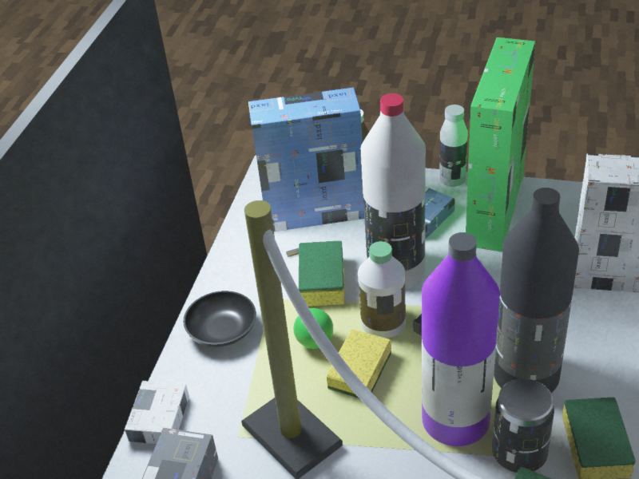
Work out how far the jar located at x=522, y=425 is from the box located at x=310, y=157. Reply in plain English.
Roughly 0.55 m.
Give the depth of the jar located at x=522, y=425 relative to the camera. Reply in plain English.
It's about 1.10 m away.
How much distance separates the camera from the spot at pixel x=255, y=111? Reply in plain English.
I'd say 1.42 m.
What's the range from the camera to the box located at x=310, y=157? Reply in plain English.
Roughly 1.44 m from the viewpoint.
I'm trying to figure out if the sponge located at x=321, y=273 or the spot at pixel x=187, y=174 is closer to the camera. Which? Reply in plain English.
the sponge located at x=321, y=273
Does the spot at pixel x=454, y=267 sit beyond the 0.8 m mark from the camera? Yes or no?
Yes
